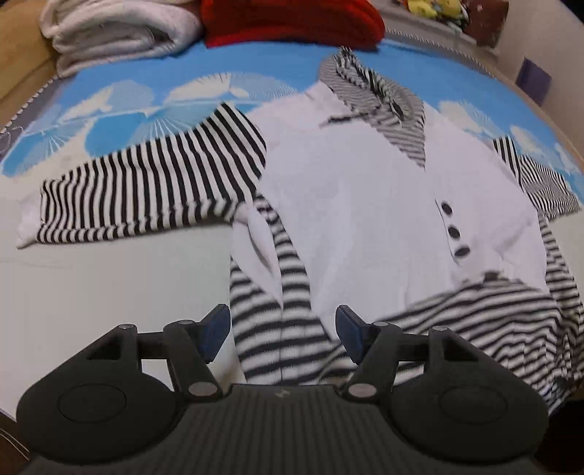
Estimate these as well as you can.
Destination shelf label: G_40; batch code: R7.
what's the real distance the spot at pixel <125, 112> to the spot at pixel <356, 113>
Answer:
44.5 cm
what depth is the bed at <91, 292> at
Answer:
24.6 cm
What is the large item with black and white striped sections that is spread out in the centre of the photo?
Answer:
It is a garment with striped sleeves.
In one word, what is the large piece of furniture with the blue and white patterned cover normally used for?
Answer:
Sleeping
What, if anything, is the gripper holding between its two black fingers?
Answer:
It is holding nothing.
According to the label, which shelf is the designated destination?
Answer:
Shelf G_40
